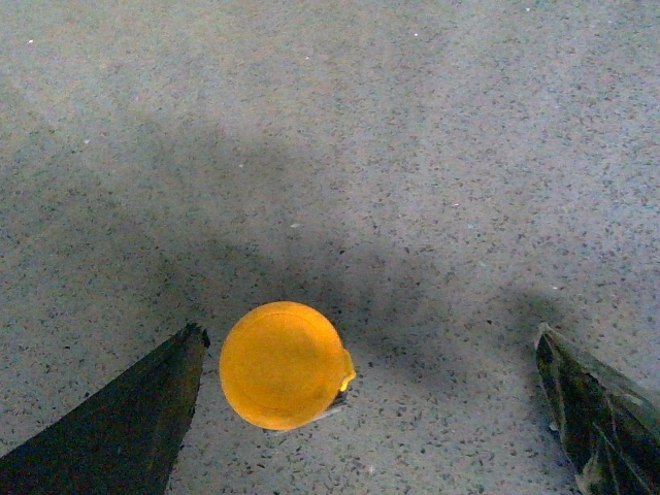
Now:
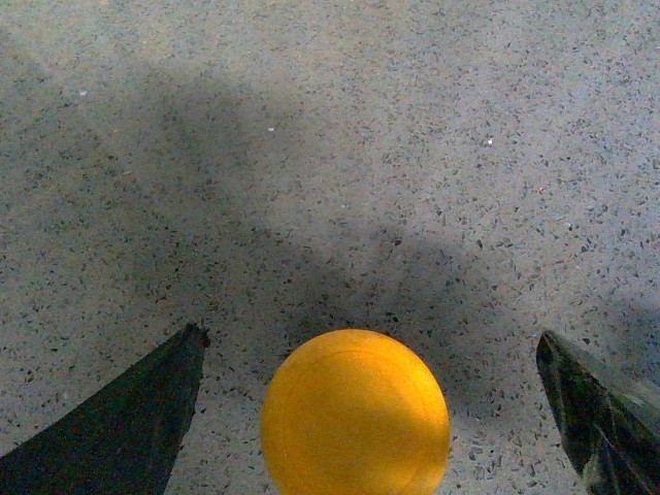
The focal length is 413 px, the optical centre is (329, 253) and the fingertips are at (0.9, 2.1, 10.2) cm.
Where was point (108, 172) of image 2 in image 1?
[109, 205]
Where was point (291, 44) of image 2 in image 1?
[257, 96]
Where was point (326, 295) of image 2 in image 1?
[285, 295]
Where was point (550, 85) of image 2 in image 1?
[465, 122]
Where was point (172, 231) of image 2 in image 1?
[161, 250]
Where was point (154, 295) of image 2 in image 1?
[147, 301]
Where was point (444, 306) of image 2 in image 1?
[379, 300]
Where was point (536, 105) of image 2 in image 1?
[454, 139]
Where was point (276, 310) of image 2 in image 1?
[245, 309]
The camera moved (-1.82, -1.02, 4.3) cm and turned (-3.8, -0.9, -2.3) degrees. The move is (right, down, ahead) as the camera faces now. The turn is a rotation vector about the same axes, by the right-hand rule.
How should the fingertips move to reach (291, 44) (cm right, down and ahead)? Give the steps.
In image 1: (257, 96)
Lens distortion: small
Without the rotation = (257, 96) rotated by (3.8, 0.9, 2.3) degrees = (269, 62)
Parallax in x = 269 − 291 = -22 px
Pixels from centre = 269 − 329 = -60 px
Depth = (focal length × move right − pixels from centre × move ahead) / parallax = (413 × (-1.82) − (-60) × 4.3) / (-22) = (-751.66 − (-258)) / (-22) = -493.66 / (-22) = 22.4 cm
Right of the camera = (x − centre x) × depth / focal length = (291 − 329) × 22.4 / 413 = -2.1 cm
Down from the camera = (y − centre y) × depth / focal length = (44 − 253) × 22.4 / 413 = -11.3 cm
Offset = (right, down, depth) − fingertips = (-2.1, -11.3, 22.4) − (0.9, 2.1, 10.2) = (-3.0, -13.4, 12.2) cm
Between the fingers? no
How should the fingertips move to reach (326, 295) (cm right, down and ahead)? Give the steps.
In image 1: (285, 295)
Lens distortion: small
Without the rotation = (285, 295) rotated by (3.8, 0.9, 2.3) degrees = (291, 266)
Parallax in x = 291 − 326 = -35 px
Pixels from centre = 291 − 329 = -38 px
Depth = (focal length × move right − pixels from centre × move ahead) / parallax = (413 × (-1.82) − (-38) × 4.3) / (-35) = (-751.66 − (-163.4)) / (-35) = -588.26 / (-35) = 16.8 cm
Right of the camera = (x − centre x) × depth / focal length = (326 − 329) × 16.8 / 413 = -0.1 cm
Down from the camera = (y − centre y) × depth / focal length = (295 − 253) × 16.8 / 413 = 1.7 cm
Offset = (right, down, depth) − fingertips = (-0.1, 1.7, 16.8) − (0.9, 2.1, 10.2) = (-1.0, -0.4, 6.6) cm
Between the fingers? no
